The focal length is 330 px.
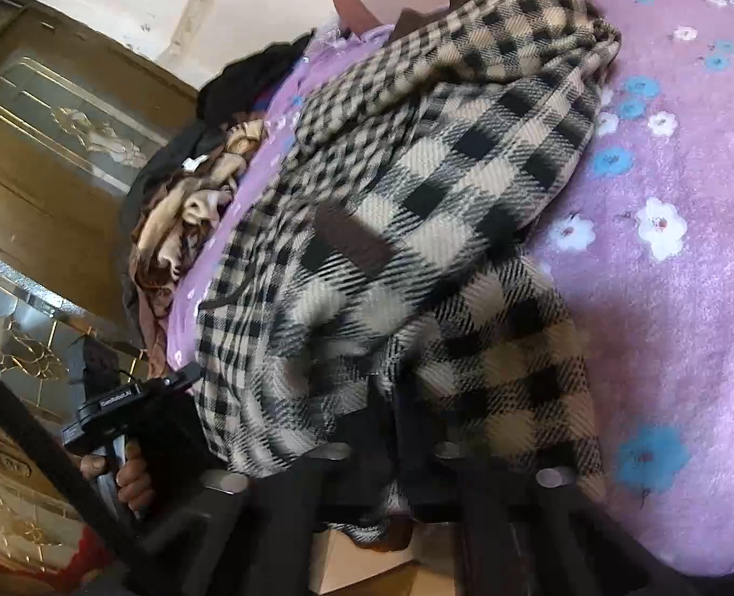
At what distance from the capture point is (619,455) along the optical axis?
80mm

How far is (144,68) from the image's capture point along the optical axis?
35.82 inches

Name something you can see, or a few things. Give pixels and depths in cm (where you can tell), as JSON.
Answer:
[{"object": "wooden wardrobe", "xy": [55, 144]}, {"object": "brown patterned blanket", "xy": [184, 219], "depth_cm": 55.4}, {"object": "coat", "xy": [442, 209]}]

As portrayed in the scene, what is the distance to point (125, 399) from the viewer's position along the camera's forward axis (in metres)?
0.23

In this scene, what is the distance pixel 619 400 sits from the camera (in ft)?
0.29

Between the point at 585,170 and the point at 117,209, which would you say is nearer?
the point at 585,170

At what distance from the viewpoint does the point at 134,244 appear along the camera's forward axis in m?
0.54

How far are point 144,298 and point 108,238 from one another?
2.271ft

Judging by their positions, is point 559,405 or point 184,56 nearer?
point 559,405

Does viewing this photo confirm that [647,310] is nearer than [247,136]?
Yes

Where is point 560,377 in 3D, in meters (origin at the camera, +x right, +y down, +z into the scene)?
(0.071, 0.030, 0.105)

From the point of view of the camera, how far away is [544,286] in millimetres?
116

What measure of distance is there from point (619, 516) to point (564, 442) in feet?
0.13

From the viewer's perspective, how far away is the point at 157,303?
58.4 centimetres

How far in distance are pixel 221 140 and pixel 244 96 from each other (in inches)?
9.22

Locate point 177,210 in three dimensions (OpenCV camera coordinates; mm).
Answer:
(-349, -160, 521)

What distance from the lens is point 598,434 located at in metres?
0.09

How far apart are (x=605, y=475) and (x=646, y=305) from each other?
64mm
